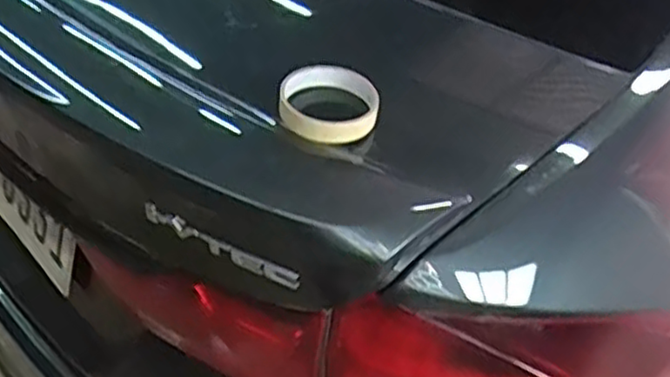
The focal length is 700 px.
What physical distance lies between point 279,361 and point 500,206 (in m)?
0.239

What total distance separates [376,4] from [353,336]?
1.289m

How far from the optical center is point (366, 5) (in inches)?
67.50

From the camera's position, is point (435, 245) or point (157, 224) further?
point (157, 224)

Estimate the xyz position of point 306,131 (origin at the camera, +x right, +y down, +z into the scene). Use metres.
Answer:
(-0.023, -0.046, 0.563)

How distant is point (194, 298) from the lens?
0.641 m

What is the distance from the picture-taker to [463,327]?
54.6cm

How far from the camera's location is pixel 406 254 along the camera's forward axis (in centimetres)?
51.7

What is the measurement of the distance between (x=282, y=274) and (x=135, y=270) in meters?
0.205

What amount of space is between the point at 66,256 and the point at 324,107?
0.383 metres

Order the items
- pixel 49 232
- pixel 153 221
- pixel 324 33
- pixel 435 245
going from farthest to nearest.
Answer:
pixel 324 33 → pixel 49 232 → pixel 153 221 → pixel 435 245

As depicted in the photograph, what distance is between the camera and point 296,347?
60.0 centimetres

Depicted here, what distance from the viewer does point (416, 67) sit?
1.788 m

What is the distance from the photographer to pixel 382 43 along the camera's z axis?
5.886 ft

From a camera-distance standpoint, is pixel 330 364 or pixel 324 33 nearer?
pixel 330 364

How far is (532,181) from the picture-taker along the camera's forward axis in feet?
1.873

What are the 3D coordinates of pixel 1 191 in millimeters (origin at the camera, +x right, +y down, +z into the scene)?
(-444, 4, 929)

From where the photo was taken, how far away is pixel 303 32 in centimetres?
170.2

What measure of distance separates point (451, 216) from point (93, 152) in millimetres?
291

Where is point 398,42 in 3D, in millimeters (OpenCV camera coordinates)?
(165, -378, 1800)

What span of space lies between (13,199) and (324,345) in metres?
0.516

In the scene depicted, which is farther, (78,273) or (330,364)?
(78,273)

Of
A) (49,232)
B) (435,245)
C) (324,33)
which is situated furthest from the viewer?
(324,33)
